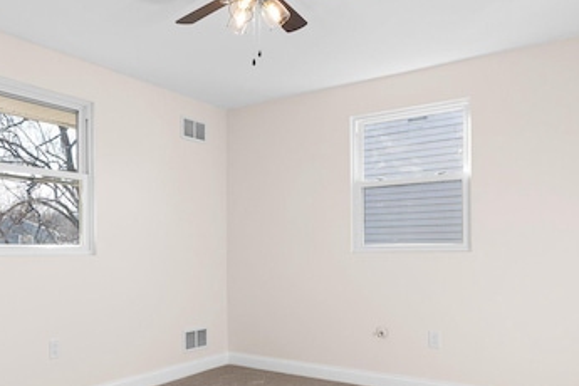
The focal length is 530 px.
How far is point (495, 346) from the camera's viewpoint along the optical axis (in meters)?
4.03

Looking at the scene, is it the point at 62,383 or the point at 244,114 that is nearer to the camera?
the point at 62,383

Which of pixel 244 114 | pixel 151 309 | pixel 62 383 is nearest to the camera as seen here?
pixel 62 383

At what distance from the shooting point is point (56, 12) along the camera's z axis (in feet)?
10.4

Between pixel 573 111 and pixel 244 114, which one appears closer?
pixel 573 111

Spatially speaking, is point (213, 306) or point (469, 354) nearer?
point (469, 354)

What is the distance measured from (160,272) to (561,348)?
310cm

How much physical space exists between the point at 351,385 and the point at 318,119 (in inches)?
92.7

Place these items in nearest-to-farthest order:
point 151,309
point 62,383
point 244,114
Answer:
point 62,383
point 151,309
point 244,114

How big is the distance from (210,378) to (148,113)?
2408mm

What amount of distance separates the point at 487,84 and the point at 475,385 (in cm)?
223

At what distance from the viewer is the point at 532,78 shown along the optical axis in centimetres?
409

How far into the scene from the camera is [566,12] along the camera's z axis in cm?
356

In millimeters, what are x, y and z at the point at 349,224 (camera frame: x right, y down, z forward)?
(506, 286, 4720)

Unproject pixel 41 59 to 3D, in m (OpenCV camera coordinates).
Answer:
(-1.74, -0.93, 3.65)

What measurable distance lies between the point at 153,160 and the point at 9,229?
1.46 meters

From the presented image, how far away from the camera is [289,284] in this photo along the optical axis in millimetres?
4961

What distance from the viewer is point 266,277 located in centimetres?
510

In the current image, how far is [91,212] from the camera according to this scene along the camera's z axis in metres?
3.94

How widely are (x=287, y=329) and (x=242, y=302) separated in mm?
566

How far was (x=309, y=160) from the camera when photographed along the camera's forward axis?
16.3 ft

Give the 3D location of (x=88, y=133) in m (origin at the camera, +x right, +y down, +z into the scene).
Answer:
(-1.55, -0.46, 4.00)

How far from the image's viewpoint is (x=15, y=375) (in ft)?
10.6
